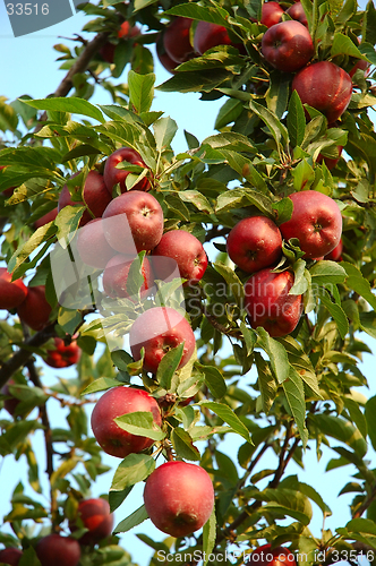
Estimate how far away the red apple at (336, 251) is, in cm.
384.5
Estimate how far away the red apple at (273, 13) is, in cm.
375.9
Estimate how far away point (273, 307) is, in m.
3.502
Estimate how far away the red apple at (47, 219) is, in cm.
389.0
